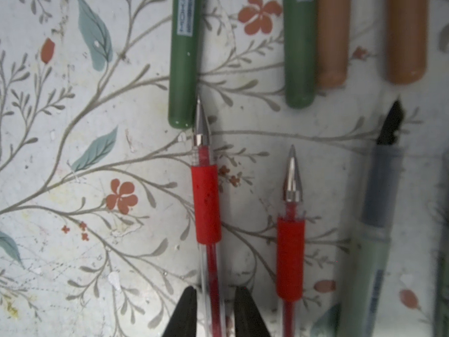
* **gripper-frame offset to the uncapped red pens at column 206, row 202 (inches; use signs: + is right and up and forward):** (-0.2, +1.6, +0.4)
